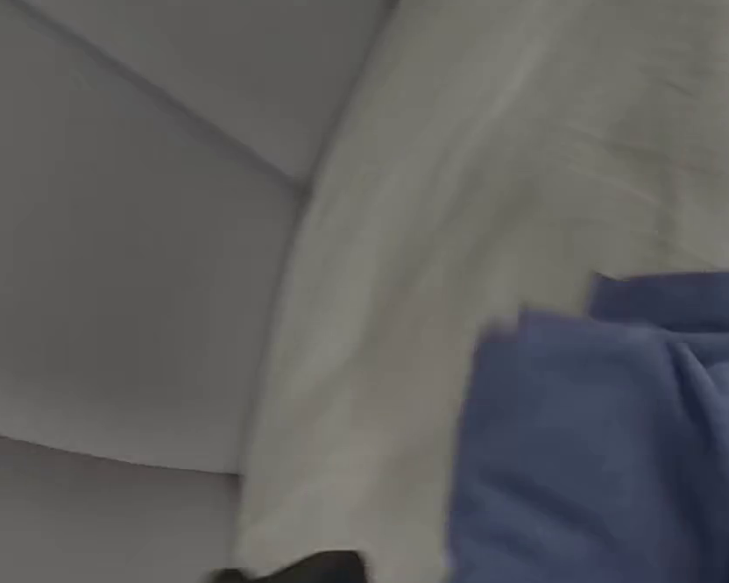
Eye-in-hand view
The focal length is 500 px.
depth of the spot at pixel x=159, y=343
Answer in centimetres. Maybe 22.3 centimetres.
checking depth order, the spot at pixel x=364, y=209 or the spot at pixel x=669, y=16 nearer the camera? That's the spot at pixel x=669, y=16.
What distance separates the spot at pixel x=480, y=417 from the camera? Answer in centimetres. Around 15.5 centimetres.
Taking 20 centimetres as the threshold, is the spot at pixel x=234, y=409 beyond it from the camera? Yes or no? yes
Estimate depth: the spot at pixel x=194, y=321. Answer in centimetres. About 23.6 centimetres.
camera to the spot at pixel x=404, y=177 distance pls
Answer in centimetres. About 23.1 centimetres from the camera.
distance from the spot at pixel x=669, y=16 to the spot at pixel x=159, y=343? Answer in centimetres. roughly 25.9 centimetres
